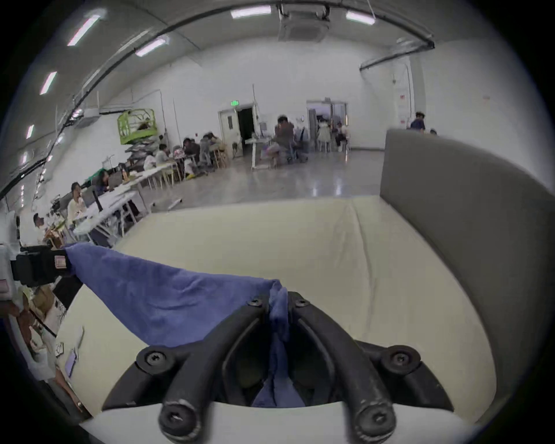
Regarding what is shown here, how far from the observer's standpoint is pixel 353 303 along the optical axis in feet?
1.424

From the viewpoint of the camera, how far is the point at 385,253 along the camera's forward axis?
0.589 meters

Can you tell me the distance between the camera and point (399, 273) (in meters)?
0.490

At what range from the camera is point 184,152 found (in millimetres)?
3860

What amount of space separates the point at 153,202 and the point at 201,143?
2095mm

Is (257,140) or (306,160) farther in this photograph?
(306,160)

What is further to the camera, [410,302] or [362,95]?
[362,95]

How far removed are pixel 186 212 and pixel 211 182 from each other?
267.8cm

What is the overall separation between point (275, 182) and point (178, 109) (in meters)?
6.038

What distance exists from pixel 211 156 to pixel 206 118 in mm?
2610

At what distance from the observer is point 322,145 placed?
18.944ft

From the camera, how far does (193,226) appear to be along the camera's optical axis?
0.932 meters

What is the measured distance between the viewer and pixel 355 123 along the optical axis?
5.551m

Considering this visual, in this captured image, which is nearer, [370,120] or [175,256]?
[175,256]

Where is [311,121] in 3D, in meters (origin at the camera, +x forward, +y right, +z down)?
(5.634, 1.332, -3.974)

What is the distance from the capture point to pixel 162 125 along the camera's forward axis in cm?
526.9

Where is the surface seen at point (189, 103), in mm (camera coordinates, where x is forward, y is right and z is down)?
(4972, -3617, -4862)

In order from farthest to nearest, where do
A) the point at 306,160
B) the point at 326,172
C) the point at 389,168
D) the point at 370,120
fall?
1. the point at 370,120
2. the point at 306,160
3. the point at 326,172
4. the point at 389,168

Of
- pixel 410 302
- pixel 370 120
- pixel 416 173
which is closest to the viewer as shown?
pixel 410 302

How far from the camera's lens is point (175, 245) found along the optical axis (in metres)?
0.782

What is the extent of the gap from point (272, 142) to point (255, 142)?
1.461 feet

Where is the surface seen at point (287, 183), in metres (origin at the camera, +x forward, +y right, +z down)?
(2.938, 0.182, -0.706)

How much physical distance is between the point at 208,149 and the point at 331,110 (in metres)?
4.923
